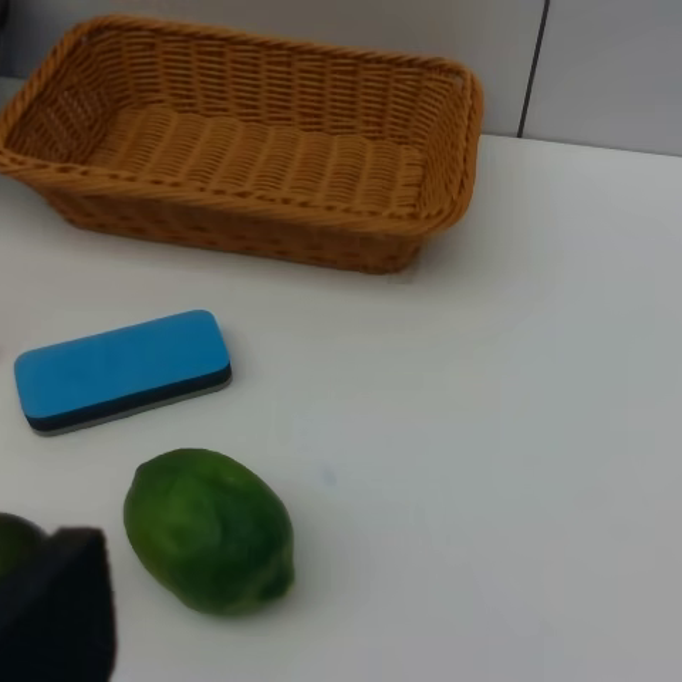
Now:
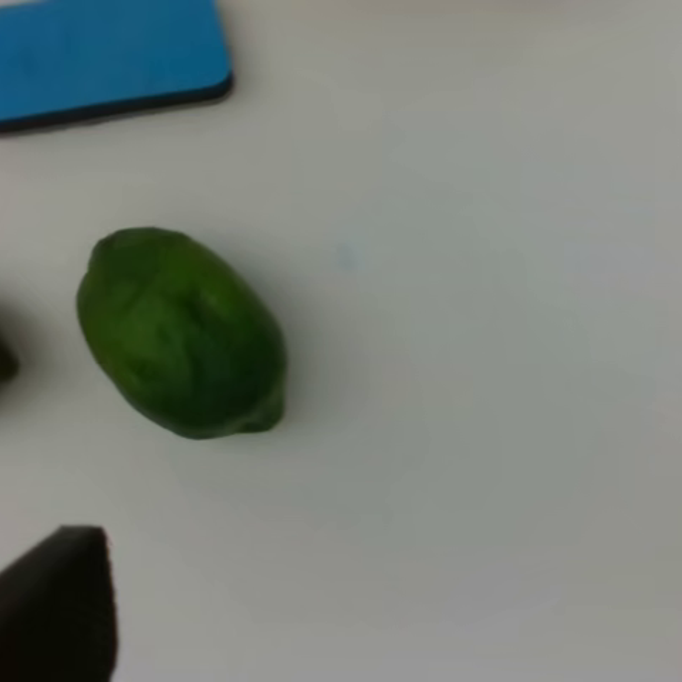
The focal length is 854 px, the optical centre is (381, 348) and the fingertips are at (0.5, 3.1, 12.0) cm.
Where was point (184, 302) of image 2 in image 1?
[210, 480]
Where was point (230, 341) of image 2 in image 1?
[248, 503]
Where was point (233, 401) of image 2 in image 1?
[253, 552]
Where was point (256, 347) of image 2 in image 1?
[268, 508]
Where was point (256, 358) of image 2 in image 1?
[269, 515]
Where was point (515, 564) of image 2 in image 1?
out of view
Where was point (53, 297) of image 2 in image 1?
[102, 520]
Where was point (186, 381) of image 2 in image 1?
[215, 535]
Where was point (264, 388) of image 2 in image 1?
[278, 541]
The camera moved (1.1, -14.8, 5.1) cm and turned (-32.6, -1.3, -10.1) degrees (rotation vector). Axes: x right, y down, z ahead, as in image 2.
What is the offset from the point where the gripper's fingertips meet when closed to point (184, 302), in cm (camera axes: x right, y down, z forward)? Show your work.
Same point in image 1: (210, 480)
Lens distortion: small
With the camera's turn undone = (210, 480) rotated by (32.6, 1.3, 10.1) degrees = (240, -61)
Parallax in y = -61 - 302 = -363 px
Pixels from centre = -61 - 348 = -409 px
Depth = (focal length · move down - pixels from centre · move ahead) / parallax = (854 · (-14.8) - (-409) · 5.1) / (-363) = (-12639.2 - (-2085.9)) / (-363) = -10553.3 / (-363) = 29.1 cm
Right of the camera = (x - centre x) · depth / focal length = (184 - 381) · 29.1 / 854 = -6.7 cm
Down from the camera = (y - centre y) · depth / focal length = (302 - 348) · 29.1 / 854 = -1.6 cm
Offset = (right, down, depth) - fingertips = (-6.7, -1.6, 29.1) - (0.5, 3.1, 12.0) = (-7.2, -4.7, 17.1) cm
Between the fingers? no
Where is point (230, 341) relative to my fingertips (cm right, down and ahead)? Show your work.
Same point in image 1: (248, 503)
Lens distortion: small
With the camera's turn undone = (248, 503) rotated by (32.6, 1.3, 10.1) degrees = (279, -27)
Parallax in y = -27 - 341 = -368 px
Pixels from centre = -27 - 348 = -375 px
Depth = (focal length · move down - pixels from centre · move ahead) / parallax = (854 · (-14.8) - (-375) · 5.1) / (-368) = (-12639.2 - (-1912.5)) / (-368) = -10726.7 / (-368) = 29.1 cm
Right of the camera = (x - centre x) · depth / focal length = (230 - 381) · 29.1 / 854 = -5.1 cm
Down from the camera = (y - centre y) · depth / focal length = (341 - 348) · 29.1 / 854 = -0.2 cm
Offset = (right, down, depth) - fingertips = (-5.1, -0.2, 29.1) - (0.5, 3.1, 12.0) = (-5.6, -3.3, 17.1) cm
Between the fingers? no
